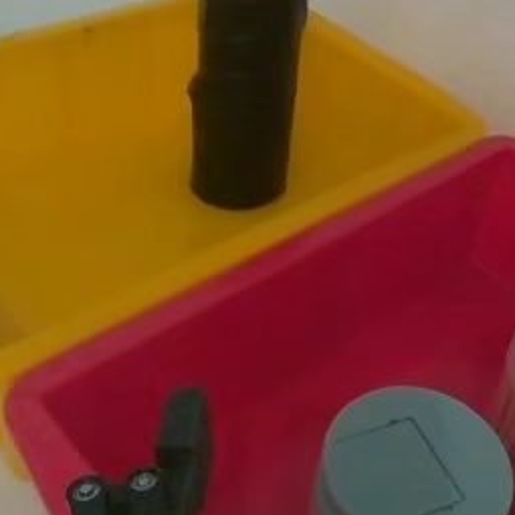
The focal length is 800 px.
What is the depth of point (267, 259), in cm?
25.7
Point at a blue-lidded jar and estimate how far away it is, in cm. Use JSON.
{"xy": [408, 479], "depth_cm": 17.4}
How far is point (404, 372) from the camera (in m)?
0.30
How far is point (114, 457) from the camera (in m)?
0.24
